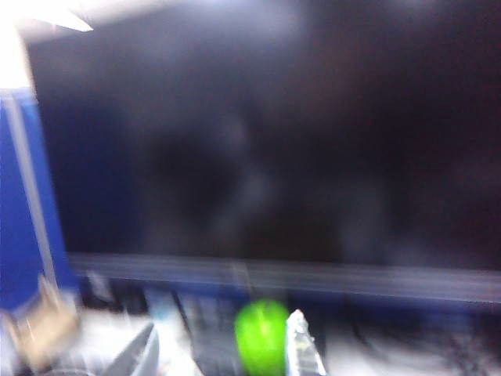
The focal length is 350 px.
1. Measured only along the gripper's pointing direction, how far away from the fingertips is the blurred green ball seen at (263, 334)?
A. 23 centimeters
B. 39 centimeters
A
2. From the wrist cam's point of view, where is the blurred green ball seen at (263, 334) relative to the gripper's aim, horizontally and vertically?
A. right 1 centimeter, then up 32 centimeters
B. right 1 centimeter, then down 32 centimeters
B
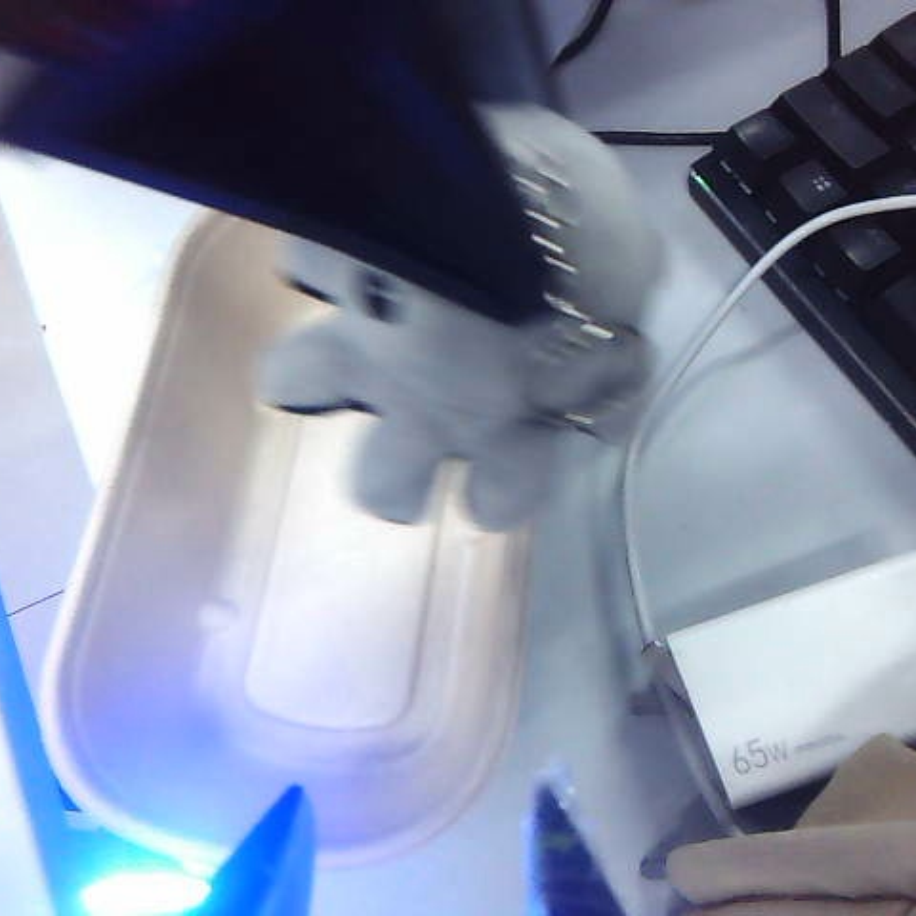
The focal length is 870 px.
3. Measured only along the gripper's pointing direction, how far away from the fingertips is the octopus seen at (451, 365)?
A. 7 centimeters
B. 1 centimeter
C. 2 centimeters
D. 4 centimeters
A
